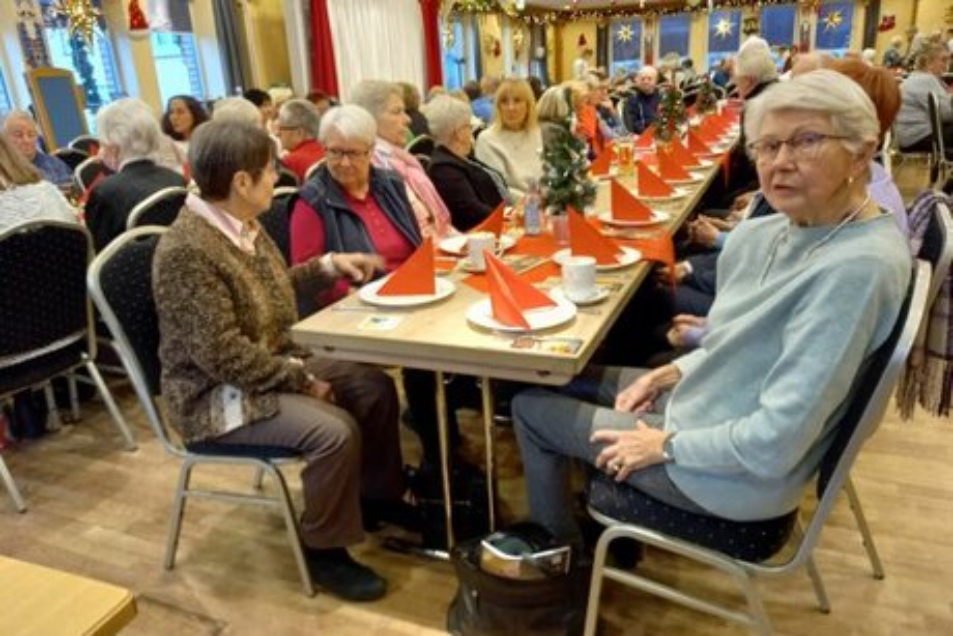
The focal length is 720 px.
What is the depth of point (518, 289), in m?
1.552
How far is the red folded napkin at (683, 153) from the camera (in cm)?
353.5
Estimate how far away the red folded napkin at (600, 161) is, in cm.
344.3
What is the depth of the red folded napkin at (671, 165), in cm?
317.8
